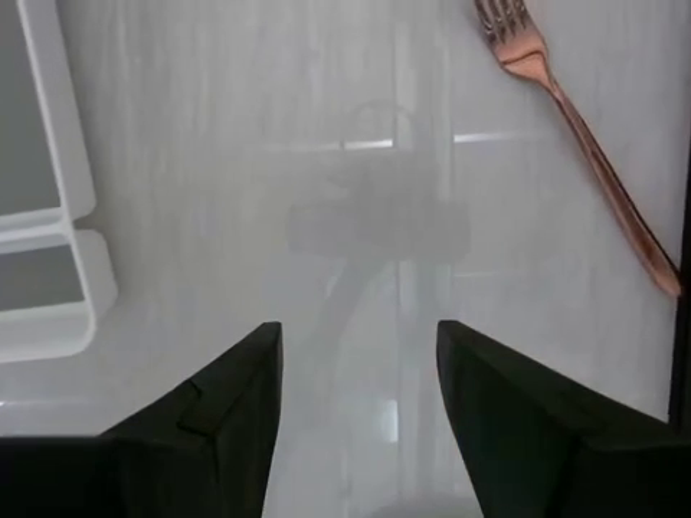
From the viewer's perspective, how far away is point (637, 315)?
260mm

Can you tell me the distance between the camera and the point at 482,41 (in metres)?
0.241

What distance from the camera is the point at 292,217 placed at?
0.258 m

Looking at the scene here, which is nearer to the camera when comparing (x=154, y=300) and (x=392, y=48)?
(x=392, y=48)

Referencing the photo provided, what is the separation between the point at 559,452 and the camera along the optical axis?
0.063 m

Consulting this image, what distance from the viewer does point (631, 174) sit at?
0.249 m

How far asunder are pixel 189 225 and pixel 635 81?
0.244 m

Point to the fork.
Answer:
(577, 127)

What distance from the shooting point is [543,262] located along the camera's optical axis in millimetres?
257

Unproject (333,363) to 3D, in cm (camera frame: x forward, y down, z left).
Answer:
(27.1, 6.1, 0.8)

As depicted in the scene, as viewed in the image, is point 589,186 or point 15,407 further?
point 15,407

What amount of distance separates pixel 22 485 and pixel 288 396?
0.819 feet

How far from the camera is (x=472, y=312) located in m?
0.263

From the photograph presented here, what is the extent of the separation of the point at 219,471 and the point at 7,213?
27.4cm

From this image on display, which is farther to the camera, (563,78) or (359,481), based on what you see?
(359,481)

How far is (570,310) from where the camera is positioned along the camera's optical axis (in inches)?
10.27

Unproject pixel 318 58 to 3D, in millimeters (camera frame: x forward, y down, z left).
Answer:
(244, -105, 14)

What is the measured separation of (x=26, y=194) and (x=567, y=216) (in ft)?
0.992
